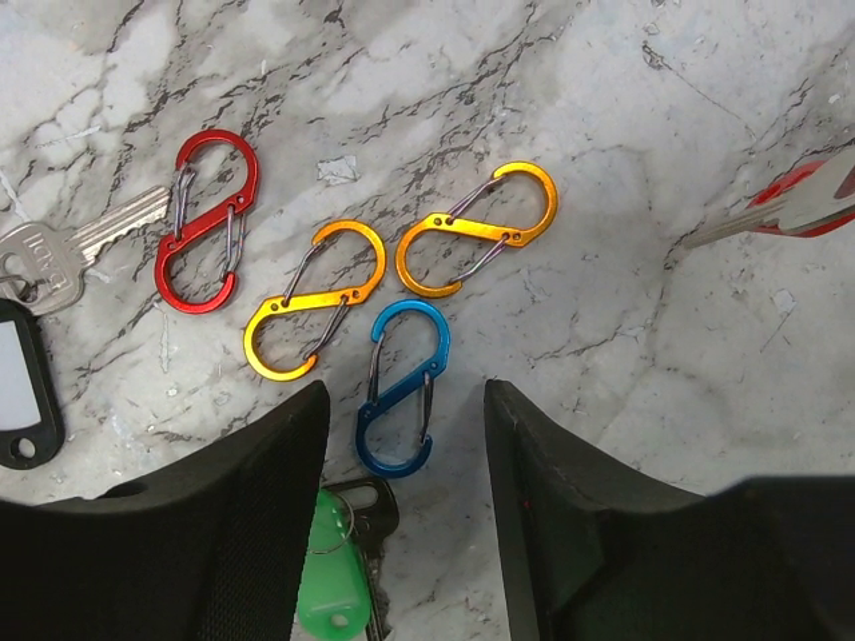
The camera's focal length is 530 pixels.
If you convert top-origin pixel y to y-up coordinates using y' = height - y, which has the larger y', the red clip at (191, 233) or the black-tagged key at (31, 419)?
the red clip
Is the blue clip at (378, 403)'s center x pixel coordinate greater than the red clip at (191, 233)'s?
yes
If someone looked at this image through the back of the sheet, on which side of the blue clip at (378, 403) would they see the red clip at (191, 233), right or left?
right
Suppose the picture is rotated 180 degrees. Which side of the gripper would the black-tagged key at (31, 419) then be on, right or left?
right
